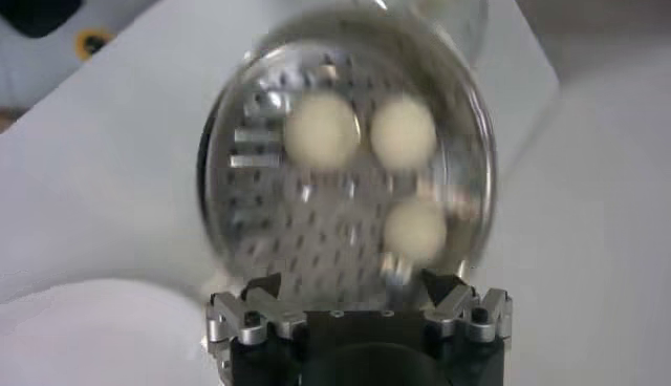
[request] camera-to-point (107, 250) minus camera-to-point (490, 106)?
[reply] -10.2 inches
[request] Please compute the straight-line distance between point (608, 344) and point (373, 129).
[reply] 14.4 inches
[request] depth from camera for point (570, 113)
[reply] 27.4 inches
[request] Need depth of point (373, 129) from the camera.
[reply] 14.4 inches
